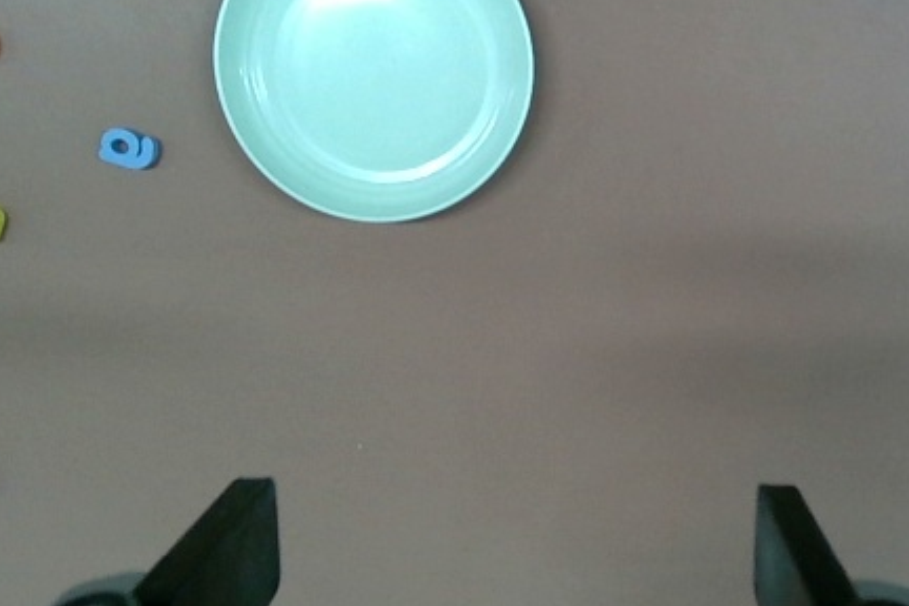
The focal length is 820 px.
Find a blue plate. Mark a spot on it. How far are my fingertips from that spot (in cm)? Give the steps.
Where the fingertips would meet: at (524, 501), depth ≈ 16.4 cm
Blue plate: at (373, 55), depth ≈ 53.0 cm
Ahead = object depth − fingertip depth = 53.0 − 16.4 = 36.6 cm
Right of the fingertips ≈ -12.2 cm
Down from the fingertips ≈ -15.7 cm
Distance = √(ahead² + right² + down²) = √(36.6² + (-12.2)² + (-15.7)²) = 41.7 cm
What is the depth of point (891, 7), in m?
0.554
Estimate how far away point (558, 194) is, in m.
0.561
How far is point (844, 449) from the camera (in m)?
0.612
